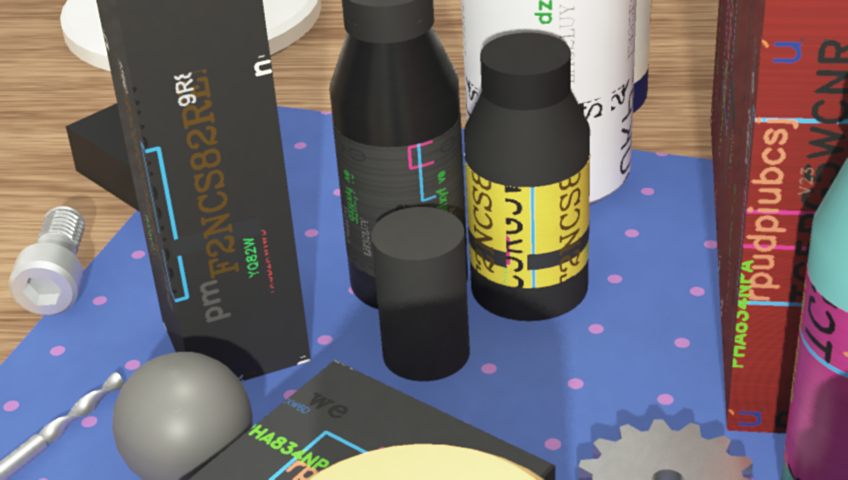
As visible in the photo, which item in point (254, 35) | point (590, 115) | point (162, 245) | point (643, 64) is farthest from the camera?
point (643, 64)

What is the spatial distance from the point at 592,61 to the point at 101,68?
0.882 ft

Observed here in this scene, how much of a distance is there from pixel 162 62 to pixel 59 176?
0.211 meters

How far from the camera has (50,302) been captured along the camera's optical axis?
516 mm

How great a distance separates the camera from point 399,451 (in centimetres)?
27.5

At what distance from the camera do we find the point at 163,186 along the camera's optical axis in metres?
0.430

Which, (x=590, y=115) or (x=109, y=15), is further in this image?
(x=590, y=115)

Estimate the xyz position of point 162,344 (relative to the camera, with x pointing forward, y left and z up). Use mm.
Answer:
(502, 93, -37)

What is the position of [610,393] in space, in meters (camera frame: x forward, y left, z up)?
(0.467, -0.062, -0.051)

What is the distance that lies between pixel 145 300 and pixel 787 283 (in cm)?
23.8

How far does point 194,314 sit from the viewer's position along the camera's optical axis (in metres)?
0.460

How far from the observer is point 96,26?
0.688 metres

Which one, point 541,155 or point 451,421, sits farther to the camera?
point 541,155

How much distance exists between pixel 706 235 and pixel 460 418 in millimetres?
137

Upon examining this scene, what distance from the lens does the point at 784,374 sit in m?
0.432

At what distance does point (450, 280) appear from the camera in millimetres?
458

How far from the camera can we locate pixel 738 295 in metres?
0.420
